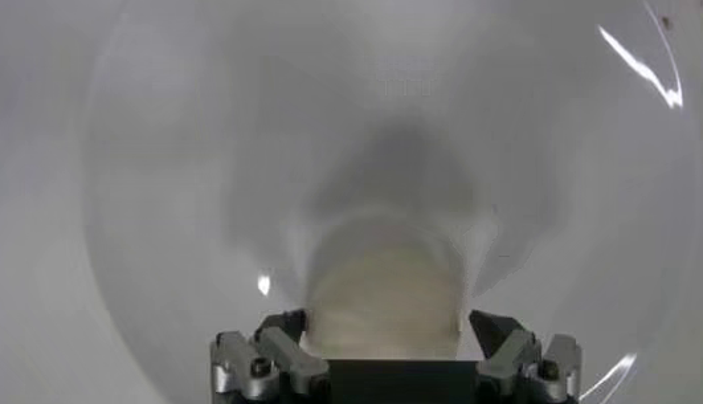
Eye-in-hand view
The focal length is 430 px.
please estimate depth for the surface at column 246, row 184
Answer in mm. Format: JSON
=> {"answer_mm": 230}
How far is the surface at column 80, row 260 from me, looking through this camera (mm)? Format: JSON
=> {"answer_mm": 235}
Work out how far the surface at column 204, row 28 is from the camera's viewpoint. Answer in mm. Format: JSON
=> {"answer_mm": 220}
